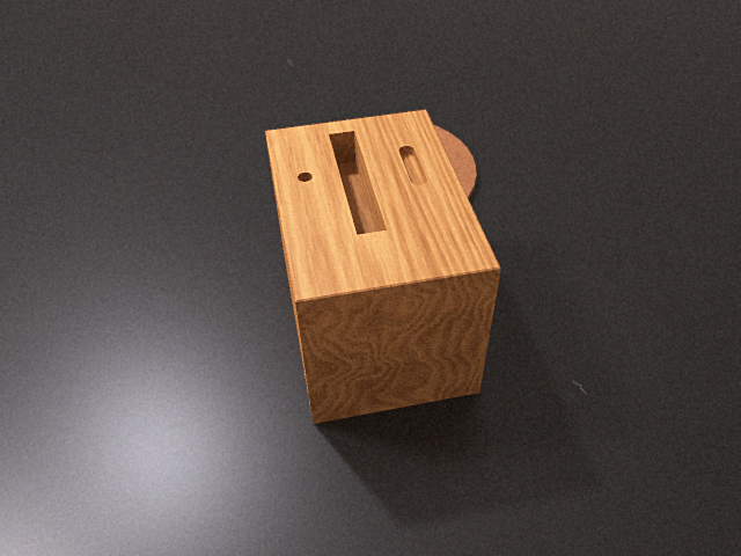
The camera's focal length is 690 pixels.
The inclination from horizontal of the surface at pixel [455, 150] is 0 degrees.
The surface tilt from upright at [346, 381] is 0 degrees.
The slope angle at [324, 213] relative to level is 0 degrees.
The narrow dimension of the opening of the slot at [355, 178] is 1 cm.
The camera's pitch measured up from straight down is 43 degrees.
